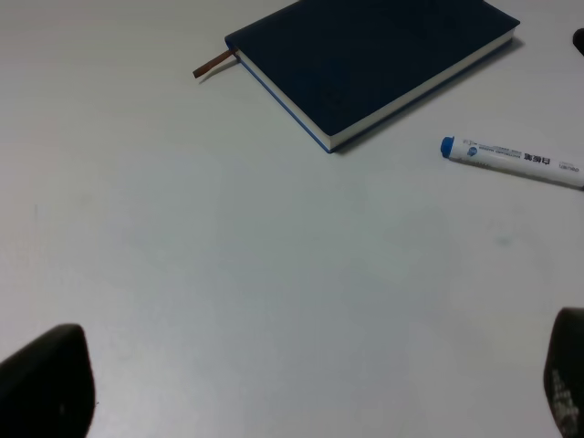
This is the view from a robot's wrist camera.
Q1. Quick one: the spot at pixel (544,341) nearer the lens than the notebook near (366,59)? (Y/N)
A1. Y.

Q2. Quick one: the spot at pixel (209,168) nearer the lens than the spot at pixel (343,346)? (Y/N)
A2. N.

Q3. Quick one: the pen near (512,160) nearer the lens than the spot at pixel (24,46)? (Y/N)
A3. Y.

